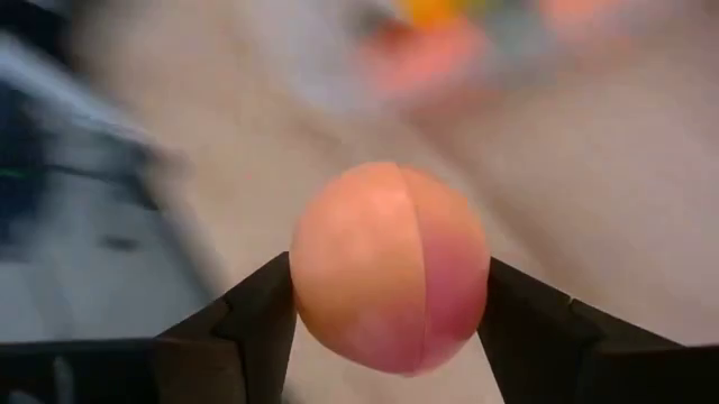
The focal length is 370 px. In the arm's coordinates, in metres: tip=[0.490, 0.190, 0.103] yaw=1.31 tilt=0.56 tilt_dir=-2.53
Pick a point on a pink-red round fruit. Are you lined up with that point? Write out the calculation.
Pink-red round fruit: pixel (387, 264)
Where the gripper would land: (393, 266)
Gap right in the image ~ 0.010 m
Gap up in the image ~ 0.007 m
Image right, in the arm's axes = (cos(yaw), sin(yaw)) = (cos(1.31), sin(1.31)) = (0.258, 0.966)
Image up, in the arm's axes = (-sin(yaw), cos(yaw)) = (-0.966, 0.258)
Move = gap right * image right + gap up * image up = 0.010 * (0.258, 0.966) + 0.007 * (-0.966, 0.258) = (-0.004, 0.011) m
Target = tip + move = (0.490, 0.190) + (-0.004, 0.011) = (0.486, 0.201) m
Distance to move = sqrt((-0.004)**2 + 0.011**2) = 0.012 m
Lined up (within 0.02 m)? 0.012 < 0.02, so yes
